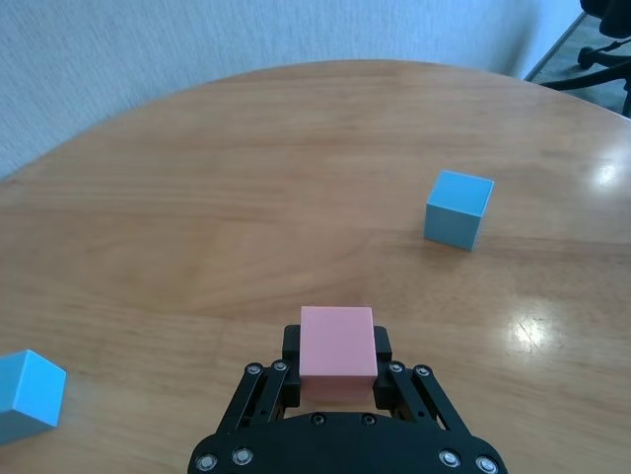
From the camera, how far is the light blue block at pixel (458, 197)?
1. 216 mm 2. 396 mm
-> 1.
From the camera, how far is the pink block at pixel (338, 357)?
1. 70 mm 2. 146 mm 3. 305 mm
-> 2.
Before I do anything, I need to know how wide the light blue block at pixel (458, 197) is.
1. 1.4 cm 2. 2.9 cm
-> 2.
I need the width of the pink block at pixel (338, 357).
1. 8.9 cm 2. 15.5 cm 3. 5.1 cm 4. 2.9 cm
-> 4.
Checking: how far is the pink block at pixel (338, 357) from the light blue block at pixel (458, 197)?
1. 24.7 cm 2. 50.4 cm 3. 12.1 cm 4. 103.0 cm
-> 3.
